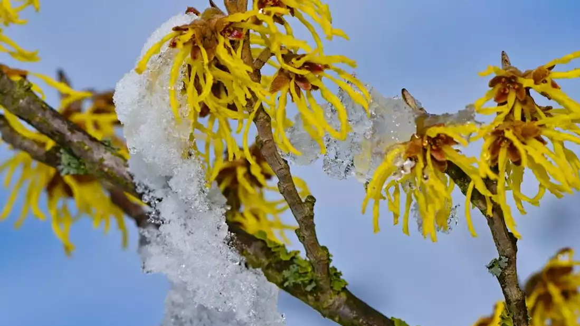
Prompt: Work out how far the tree branch at x=293, y=199 is from the camera's viewpoint. No need to be exact.
Response: ~7 inches

Prompt: What depth does the camera see the flower cluster at x=499, y=149 at? No need to be exact.
Response: ~7 inches

Prompt: Can you tell how far the surface at x=552, y=173 is from the camera? No need to be exact.
Response: ~7 inches

Prompt: Guess how far the surface at x=260, y=1 is from the lens. No need to be exact.
Response: ~7 inches

Prompt: Which of these is closer to the viewer: the surface at x=160, y=206 or the surface at x=266, y=19?
Response: the surface at x=266, y=19

